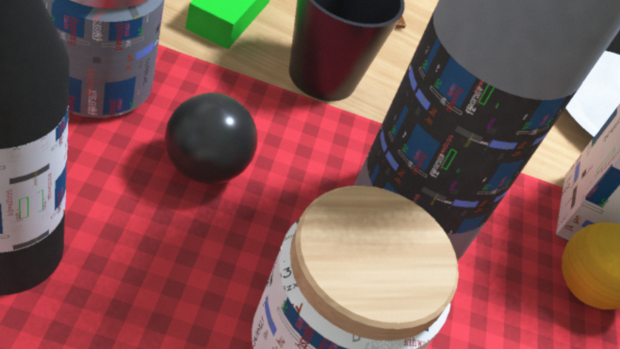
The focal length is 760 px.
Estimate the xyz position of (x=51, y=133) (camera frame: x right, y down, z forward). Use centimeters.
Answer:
(-11.2, -1.8, 33.4)

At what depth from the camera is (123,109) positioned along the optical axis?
49.5 cm

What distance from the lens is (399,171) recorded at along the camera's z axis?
437 mm

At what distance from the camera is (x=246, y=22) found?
0.59 meters

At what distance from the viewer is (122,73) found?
469 millimetres

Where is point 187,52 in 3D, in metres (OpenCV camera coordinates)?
(-0.091, -0.090, 0.562)

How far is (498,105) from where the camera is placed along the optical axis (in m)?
0.38

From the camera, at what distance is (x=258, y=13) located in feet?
2.00

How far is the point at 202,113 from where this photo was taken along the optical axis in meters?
0.45

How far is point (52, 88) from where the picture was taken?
316 mm

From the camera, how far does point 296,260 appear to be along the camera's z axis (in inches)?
13.86

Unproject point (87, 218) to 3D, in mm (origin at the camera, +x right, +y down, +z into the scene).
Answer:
(-129, 25, 447)

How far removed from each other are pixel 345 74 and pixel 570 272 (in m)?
0.21
